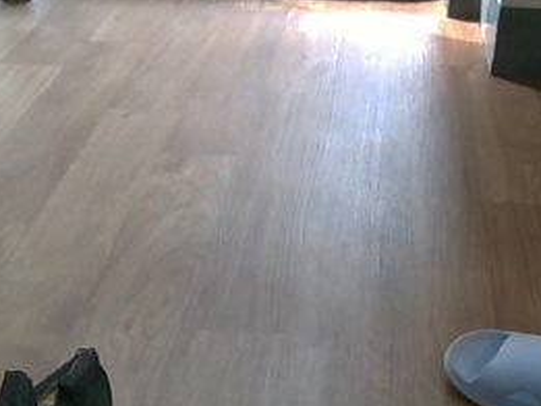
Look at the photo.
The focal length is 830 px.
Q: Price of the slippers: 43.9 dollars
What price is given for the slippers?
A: The slippers are priced at 43.9 dollars.
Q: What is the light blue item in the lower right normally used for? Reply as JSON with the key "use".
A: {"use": "wearing on the foot"}
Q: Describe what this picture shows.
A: It shows a wood-look floor with bright light reflecting off it, a light blue slipper partly in view at the lower right, dark gripper tips at the lower left, and parts of dark objects along the top edge.
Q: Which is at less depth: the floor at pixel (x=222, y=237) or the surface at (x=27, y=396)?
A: Of the floor at pixel (x=222, y=237) and the surface at (x=27, y=396), the one in front from the camera's view is the surface at (x=27, y=396).
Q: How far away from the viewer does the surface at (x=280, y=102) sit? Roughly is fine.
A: From the look of it, the surface at (x=280, y=102) is 51 inches from the camera.
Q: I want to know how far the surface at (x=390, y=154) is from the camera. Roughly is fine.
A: The camera sees the surface at (x=390, y=154) at a depth of 45 inches.
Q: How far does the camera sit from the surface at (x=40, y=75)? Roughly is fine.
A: The picture puts the surface at (x=40, y=75) at a depth of 56 inches.
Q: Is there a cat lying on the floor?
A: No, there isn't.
